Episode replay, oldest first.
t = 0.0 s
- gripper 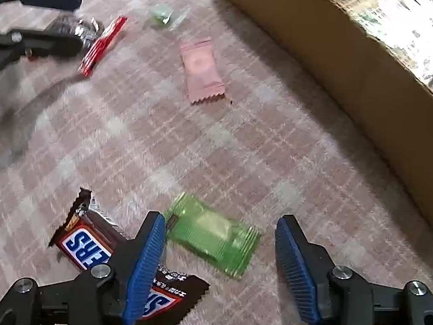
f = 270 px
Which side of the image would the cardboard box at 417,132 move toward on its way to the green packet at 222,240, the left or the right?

left

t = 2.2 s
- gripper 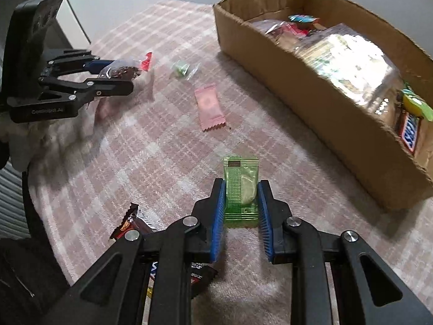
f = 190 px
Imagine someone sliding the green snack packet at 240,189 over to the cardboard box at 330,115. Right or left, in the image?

right

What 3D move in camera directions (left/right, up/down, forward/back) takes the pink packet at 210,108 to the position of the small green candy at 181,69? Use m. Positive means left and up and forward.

[0.041, 0.053, 0.035]

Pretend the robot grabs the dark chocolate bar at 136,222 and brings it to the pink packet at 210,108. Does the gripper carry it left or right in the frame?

right

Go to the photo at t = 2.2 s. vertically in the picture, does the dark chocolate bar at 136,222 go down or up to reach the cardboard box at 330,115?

up

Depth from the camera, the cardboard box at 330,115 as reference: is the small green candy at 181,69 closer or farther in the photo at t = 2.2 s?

farther

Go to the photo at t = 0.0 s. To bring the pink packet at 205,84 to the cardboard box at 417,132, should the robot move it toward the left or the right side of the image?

right

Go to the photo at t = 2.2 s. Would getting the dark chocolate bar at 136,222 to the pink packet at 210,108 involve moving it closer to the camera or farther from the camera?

farther

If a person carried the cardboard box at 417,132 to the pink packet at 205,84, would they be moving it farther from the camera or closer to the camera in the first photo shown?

farther

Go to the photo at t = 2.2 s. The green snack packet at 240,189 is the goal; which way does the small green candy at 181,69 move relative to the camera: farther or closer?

closer

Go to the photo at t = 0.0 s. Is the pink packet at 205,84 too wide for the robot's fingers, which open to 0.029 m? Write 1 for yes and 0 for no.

0

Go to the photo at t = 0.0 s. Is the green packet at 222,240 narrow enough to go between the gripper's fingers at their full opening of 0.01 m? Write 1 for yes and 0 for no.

0

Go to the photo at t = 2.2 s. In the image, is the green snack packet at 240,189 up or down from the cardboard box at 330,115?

down

